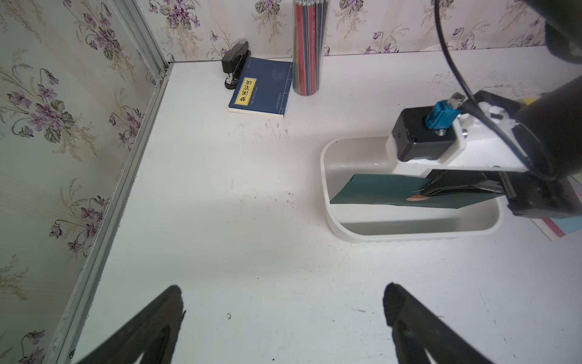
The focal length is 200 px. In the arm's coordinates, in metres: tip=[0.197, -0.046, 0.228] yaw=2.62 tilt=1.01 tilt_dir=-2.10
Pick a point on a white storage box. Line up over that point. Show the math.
White storage box: at (409, 235)
Where the gripper would land: (288, 305)
Gap right in the picture ≈ 0.179 m
Gap up in the picture ≈ 0.082 m
Picture right, in the arm's axes = (cos(yaw), sin(yaw)) = (cos(2.62), sin(2.62)) = (-0.867, 0.498)
Picture up, in the arm's axes = (-sin(yaw), cos(yaw)) = (-0.498, -0.867)
Move = gap right · picture right + gap up · picture up = 0.179 · (-0.867, 0.498) + 0.082 · (-0.498, -0.867) = (-0.196, 0.018) m
Goal = tip + move = (0.197, -0.046) + (-0.196, 0.018) = (0.001, -0.028) m
Length of the move = √((-0.196)² + 0.018²) = 0.197 m
Already lined up (within 0.02 m)? 0.197 ≥ 0.02, so no
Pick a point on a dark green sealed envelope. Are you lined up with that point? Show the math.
Dark green sealed envelope: at (378, 192)
Where the gripper would land: (288, 305)
Gap right in the picture ≈ 0.133 m
Gap up in the picture ≈ 0.133 m
Picture right, in the arm's axes = (cos(yaw), sin(yaw)) = (cos(2.62), sin(2.62)) = (-0.867, 0.498)
Picture up, in the arm's axes = (-sin(yaw), cos(yaw)) = (-0.498, -0.867)
Move = gap right · picture right + gap up · picture up = 0.133 · (-0.867, 0.498) + 0.133 · (-0.498, -0.867) = (-0.182, -0.049) m
Goal = tip + move = (0.197, -0.046) + (-0.182, -0.049) = (0.015, -0.095) m
Length of the move = √((-0.182)² + (-0.049)²) = 0.188 m
Lined up (within 0.02 m)? 0.188 ≥ 0.02, so no
